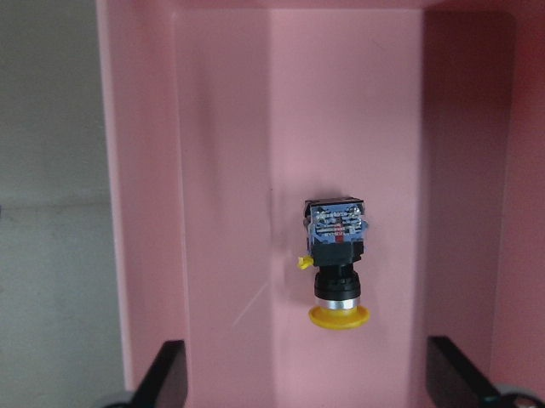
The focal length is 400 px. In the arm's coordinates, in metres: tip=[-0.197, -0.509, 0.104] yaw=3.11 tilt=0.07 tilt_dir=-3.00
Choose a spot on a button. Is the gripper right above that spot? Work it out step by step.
Button: pixel (337, 263)
Going straight down, the gripper lands at: (283, 278)
Offset right in the image ≈ 0.029 m
Offset up in the image ≈ 0.017 m
Image right, in the arm's axes = (cos(yaw), sin(yaw)) = (cos(3.11), sin(3.11)) = (-1.000, 0.032)
Image up, in the arm's axes = (-sin(yaw), cos(yaw)) = (-0.032, -1.000)
Move = offset right * image right + offset up * image up = 0.029 * (-1.000, 0.032) + 0.017 * (-0.032, -1.000) = (-0.030, -0.016) m
Goal = tip + move = (-0.197, -0.509) + (-0.030, -0.016) = (-0.227, -0.525) m
Length of the move = sqrt((-0.030)^2 + (-0.016)^2) = 0.034 m
Lined up (within 0.02 m)? 0.034 >= 0.02, so no
